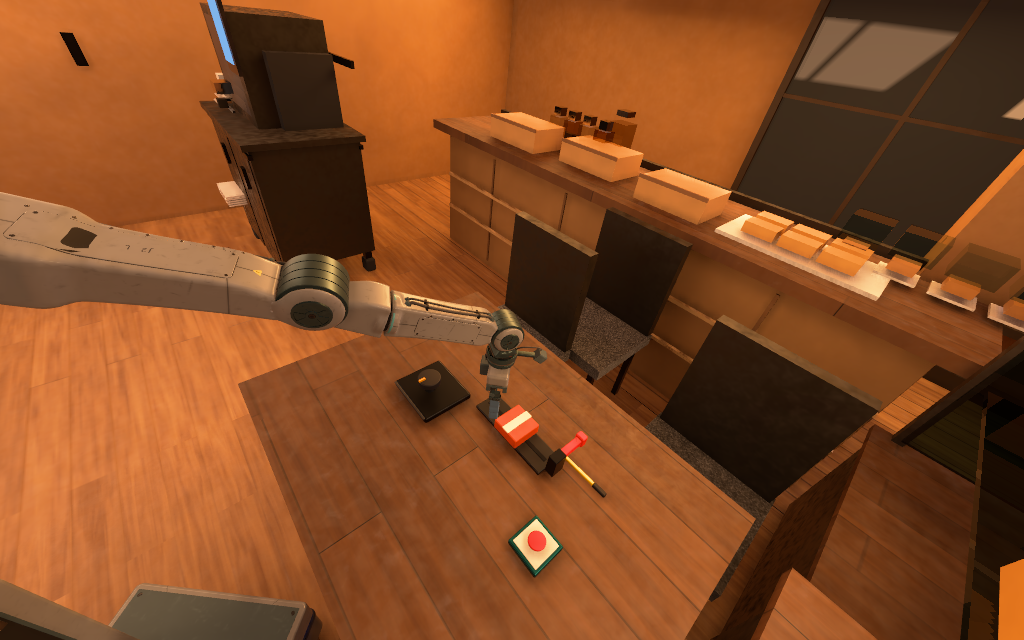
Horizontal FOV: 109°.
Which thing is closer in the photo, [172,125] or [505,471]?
[505,471]

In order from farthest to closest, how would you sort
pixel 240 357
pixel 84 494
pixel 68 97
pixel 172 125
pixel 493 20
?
1. pixel 493 20
2. pixel 172 125
3. pixel 68 97
4. pixel 240 357
5. pixel 84 494

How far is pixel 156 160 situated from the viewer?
3.002 meters

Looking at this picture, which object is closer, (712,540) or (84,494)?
(712,540)

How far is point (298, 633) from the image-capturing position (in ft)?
3.545

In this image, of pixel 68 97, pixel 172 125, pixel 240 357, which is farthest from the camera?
pixel 172 125

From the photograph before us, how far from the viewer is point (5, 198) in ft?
1.410

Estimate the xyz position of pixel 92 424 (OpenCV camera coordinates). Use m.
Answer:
(-1.965, 0.490, 1.742)

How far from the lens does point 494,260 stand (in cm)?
310.8

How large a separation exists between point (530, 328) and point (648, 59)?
3039mm

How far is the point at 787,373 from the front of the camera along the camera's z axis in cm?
109.2

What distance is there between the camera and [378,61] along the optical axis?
3648mm

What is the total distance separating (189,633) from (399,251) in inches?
103.96

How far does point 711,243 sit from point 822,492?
1.104 metres

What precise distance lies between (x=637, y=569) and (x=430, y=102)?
4.675 m

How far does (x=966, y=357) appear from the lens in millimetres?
1190

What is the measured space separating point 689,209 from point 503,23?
388.7cm

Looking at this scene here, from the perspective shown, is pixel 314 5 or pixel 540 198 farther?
pixel 314 5

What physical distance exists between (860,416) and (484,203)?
2545mm

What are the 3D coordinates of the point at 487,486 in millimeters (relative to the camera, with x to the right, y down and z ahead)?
(-62, 420, 938)

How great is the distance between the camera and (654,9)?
318.1 cm

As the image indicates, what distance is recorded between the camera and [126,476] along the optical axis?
1.582 m

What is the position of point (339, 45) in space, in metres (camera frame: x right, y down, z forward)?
(-1.568, -2.495, 3.379)
